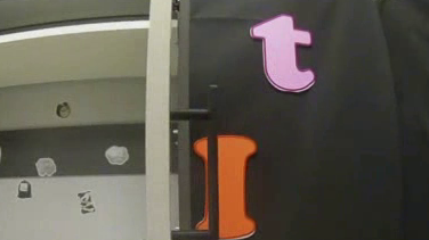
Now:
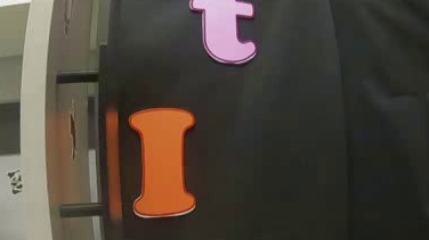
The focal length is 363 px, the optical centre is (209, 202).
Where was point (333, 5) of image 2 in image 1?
[386, 31]
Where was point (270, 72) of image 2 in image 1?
[329, 100]
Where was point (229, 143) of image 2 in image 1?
[291, 169]
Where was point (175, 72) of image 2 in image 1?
[238, 99]
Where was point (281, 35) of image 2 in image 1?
[337, 63]
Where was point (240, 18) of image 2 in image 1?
[298, 46]
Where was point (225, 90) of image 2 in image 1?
[286, 117]
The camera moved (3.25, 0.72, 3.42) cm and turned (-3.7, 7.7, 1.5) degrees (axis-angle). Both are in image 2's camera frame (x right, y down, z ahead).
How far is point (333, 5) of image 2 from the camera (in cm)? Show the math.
Same point in image 1: (386, 31)
Lens distortion: too large to triangulate
Estimated depth: about 94.3 cm
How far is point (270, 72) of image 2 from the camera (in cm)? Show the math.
Same point in image 1: (329, 100)
Lens distortion: too large to triangulate
Estimated depth: about 89.3 cm
